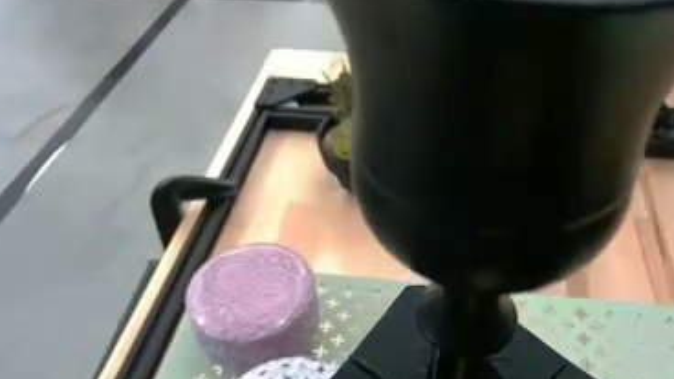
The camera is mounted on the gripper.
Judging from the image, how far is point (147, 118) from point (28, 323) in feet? 2.8
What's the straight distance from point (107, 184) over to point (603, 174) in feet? 6.4
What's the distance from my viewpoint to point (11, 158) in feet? 6.5
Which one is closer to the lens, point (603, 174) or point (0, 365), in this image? point (603, 174)
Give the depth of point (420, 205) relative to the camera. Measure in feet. 0.2
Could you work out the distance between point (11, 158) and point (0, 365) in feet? 2.6
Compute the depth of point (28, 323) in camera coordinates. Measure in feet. 4.9
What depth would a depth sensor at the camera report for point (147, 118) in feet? 6.9
